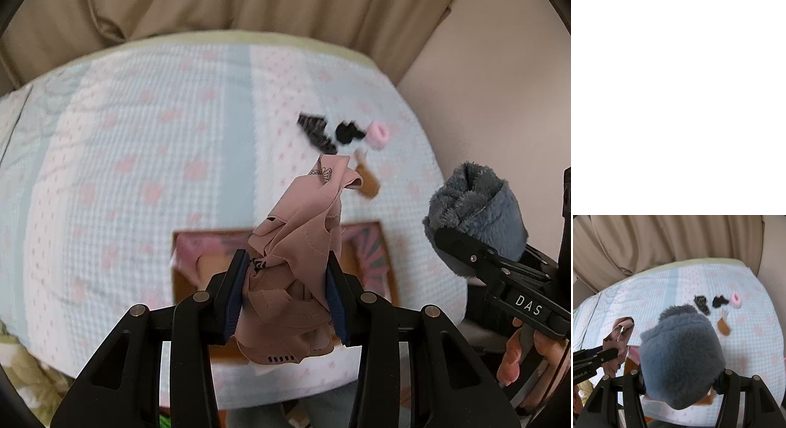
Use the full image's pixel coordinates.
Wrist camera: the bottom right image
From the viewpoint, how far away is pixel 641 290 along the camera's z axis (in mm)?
687

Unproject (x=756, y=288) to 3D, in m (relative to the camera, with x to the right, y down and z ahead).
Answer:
(0.446, -0.201, 0.439)

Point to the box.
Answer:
(628, 362)

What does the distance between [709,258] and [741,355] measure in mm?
765

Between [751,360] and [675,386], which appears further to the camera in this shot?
[751,360]

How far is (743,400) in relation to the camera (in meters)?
0.22

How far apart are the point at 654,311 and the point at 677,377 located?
0.51 metres

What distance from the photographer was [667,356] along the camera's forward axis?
0.07m

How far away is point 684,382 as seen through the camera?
6.2cm

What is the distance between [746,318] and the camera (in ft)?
1.25

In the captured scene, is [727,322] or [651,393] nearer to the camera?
[651,393]

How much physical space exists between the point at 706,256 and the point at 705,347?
909 millimetres

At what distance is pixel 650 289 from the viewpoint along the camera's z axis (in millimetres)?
658

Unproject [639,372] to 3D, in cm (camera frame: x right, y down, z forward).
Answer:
(-3.6, 4.5, 7.6)

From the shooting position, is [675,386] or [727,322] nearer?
[675,386]

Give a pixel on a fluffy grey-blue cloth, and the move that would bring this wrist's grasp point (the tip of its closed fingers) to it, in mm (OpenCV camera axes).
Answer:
[680, 349], offset (-2, -24, -58)

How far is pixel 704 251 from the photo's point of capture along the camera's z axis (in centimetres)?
68.7

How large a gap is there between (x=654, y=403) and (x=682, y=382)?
15.26 inches

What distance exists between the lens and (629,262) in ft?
2.50
